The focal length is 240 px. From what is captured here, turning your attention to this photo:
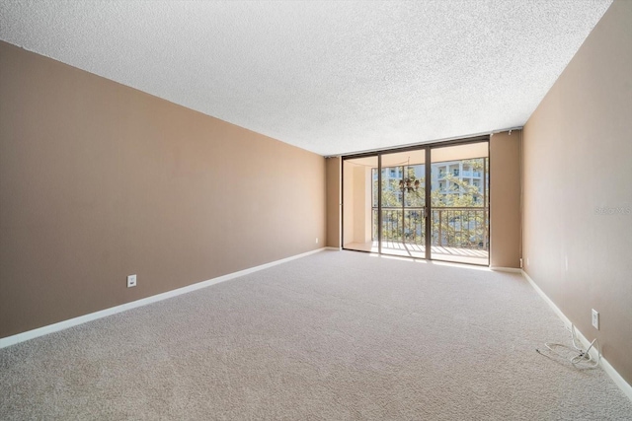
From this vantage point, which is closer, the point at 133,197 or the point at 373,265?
the point at 133,197

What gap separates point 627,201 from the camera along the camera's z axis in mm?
1334

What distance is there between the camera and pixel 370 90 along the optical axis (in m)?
2.54

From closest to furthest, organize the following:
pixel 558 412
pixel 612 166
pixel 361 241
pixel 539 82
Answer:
1. pixel 558 412
2. pixel 612 166
3. pixel 539 82
4. pixel 361 241

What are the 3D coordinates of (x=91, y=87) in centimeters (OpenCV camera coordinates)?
(-215, -118, 225)

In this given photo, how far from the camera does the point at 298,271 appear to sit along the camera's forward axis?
3.91 m

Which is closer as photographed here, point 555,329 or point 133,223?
point 555,329

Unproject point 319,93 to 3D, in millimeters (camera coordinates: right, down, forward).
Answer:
(38, -1308, 2619)

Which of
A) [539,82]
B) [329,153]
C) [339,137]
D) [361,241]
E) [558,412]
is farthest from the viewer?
[361,241]

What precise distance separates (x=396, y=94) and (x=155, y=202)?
2.99 metres

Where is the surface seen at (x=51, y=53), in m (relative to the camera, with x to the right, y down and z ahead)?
(-2.21, -1.31, 1.96)

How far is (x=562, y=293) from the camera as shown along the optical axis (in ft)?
7.23

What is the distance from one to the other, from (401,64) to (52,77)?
3.04 metres

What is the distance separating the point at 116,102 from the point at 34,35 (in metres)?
0.68

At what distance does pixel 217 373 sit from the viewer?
1.50 metres

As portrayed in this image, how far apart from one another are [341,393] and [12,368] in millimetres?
2131

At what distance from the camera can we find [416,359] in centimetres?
163

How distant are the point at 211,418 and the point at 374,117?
3.45 m

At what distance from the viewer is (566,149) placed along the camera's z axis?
2.11m

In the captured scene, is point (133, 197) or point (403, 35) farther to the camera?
point (133, 197)

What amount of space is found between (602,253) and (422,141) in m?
3.36

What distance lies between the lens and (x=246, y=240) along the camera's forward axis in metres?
3.81

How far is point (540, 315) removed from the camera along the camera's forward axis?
7.52ft
